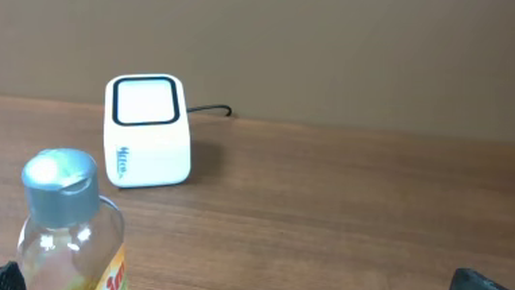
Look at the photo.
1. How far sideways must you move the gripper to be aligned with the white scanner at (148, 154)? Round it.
Left: 9 centimetres.
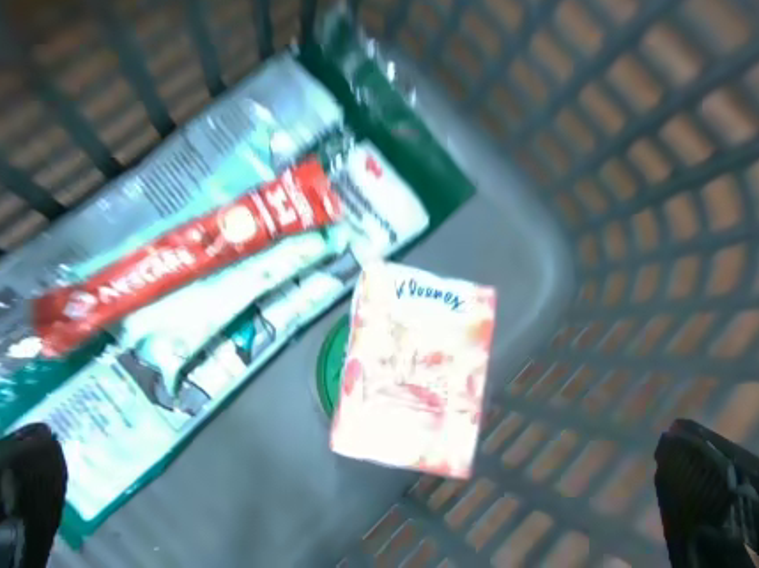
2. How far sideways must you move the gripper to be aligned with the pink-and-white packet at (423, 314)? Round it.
Right: 2 centimetres.
